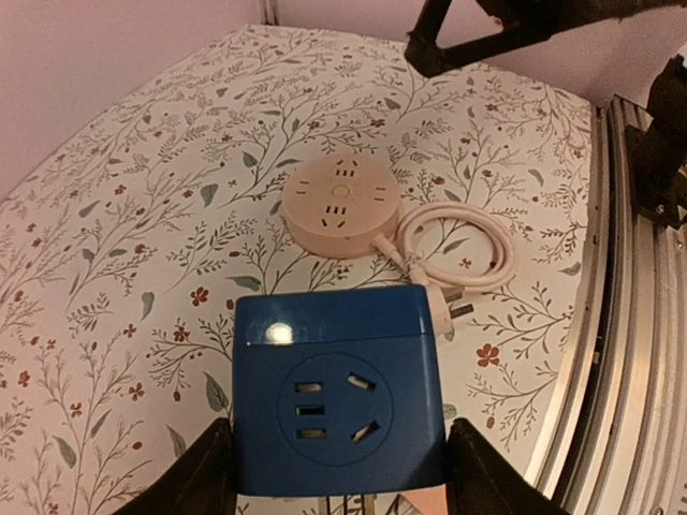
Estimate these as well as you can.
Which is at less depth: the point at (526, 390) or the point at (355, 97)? the point at (526, 390)
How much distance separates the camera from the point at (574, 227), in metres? about 0.306 meters
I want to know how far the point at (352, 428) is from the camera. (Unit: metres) about 0.088 meters
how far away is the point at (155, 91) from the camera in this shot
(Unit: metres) about 0.522 meters
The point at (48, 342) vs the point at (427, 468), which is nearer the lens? the point at (427, 468)
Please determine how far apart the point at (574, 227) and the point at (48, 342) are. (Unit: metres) about 0.511 meters
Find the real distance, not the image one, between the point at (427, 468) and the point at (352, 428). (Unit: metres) about 0.023 meters
